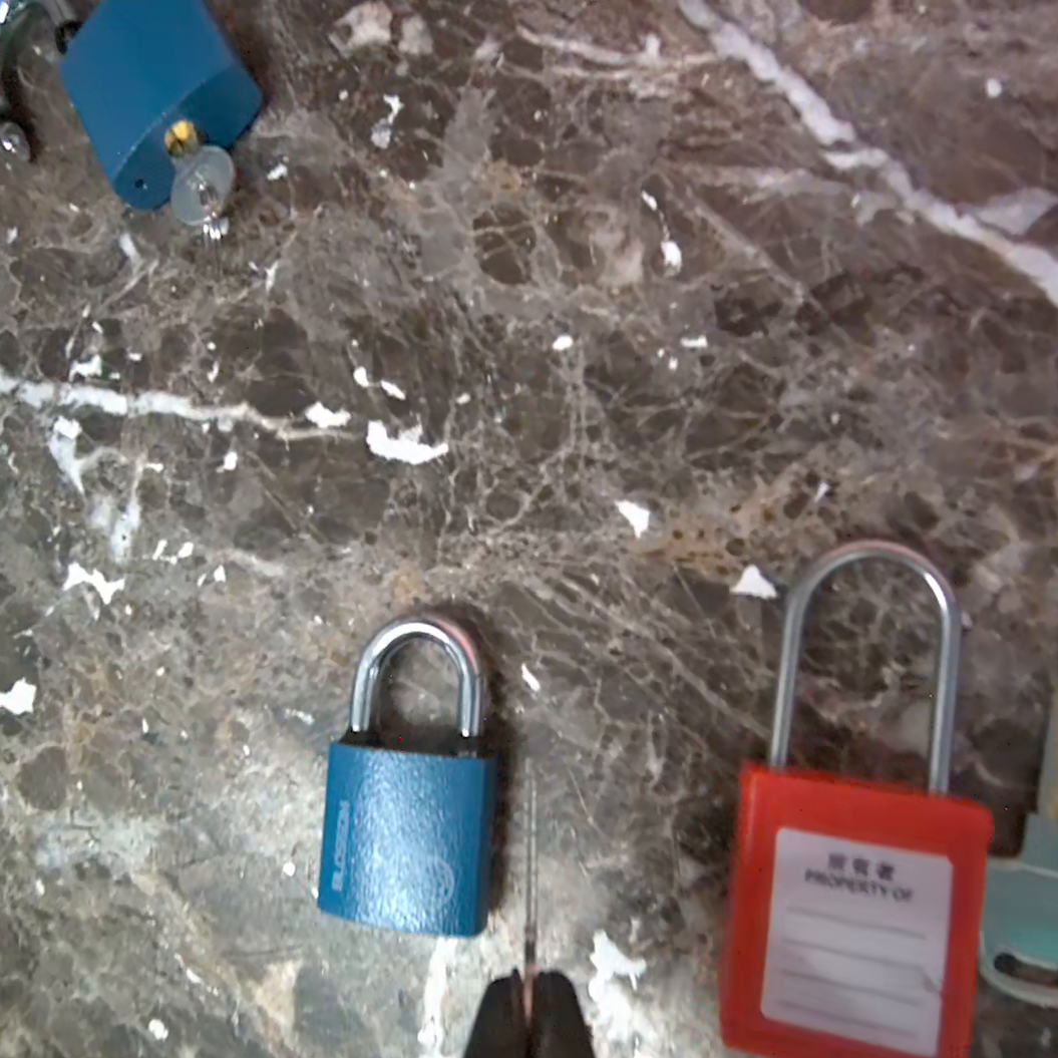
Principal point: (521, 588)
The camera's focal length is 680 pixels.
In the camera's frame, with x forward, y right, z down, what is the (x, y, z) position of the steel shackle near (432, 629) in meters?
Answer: 0.147, -0.019, 0.002
